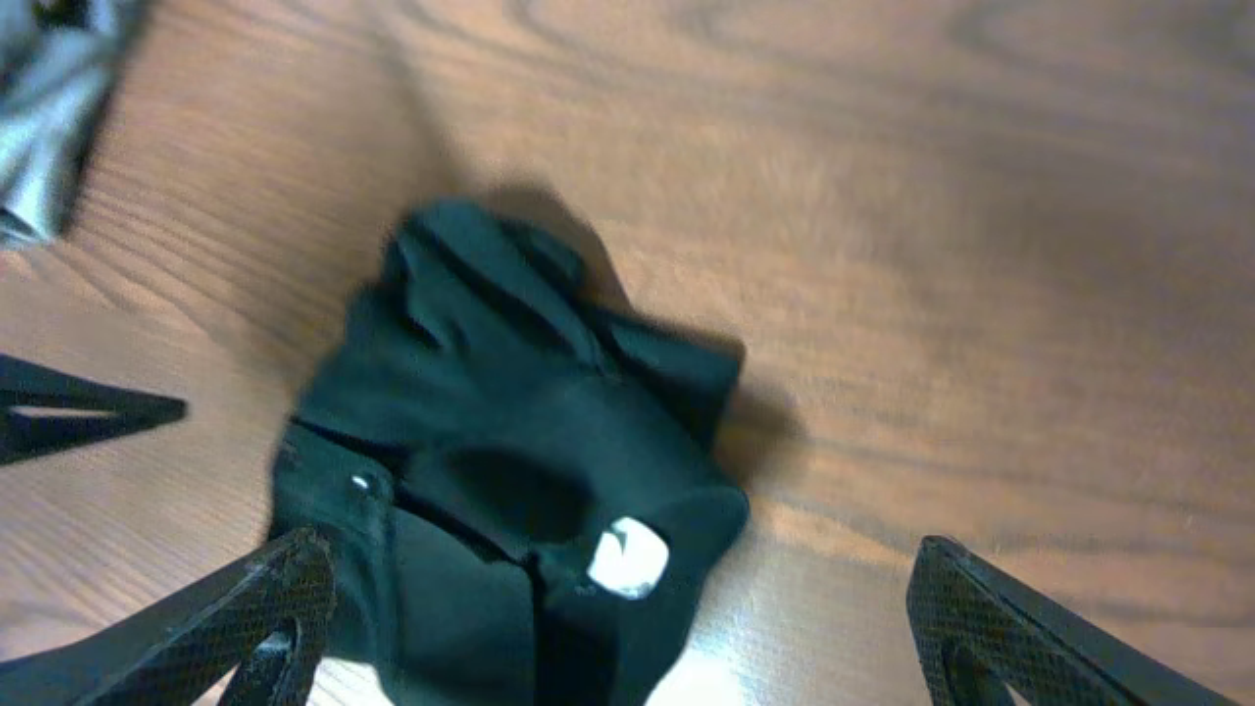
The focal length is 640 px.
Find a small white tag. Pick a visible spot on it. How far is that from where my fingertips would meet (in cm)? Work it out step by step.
Where the fingertips would meet: pixel (620, 584), depth ≈ 9.5 cm
Small white tag: pixel (630, 557), depth ≈ 26.4 cm
Ahead = object depth - fingertip depth = 26.4 - 9.5 = 16.9 cm
Right of the fingertips ≈ 0.4 cm
Down from the fingertips ≈ 5.1 cm
Total distance = sqrt(ahead^2 + right^2 + down^2) = sqrt(16.9^2 + 0.4^2 + 5.1^2) = 17.7 cm
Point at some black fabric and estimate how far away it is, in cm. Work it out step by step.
Pixel: (506, 414)
Edges: (312, 381), (700, 592)
Size in pixels = sqrt((700 - 312)^2 + (592 - 381)^2) = 442 px
Real size ≈ 20.4 cm
Depth = focal length * real size / size in pixels = 640 * 20.4 / 442 = 29.5 cm
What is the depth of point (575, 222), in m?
0.339
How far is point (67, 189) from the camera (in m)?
0.436
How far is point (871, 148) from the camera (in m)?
0.304
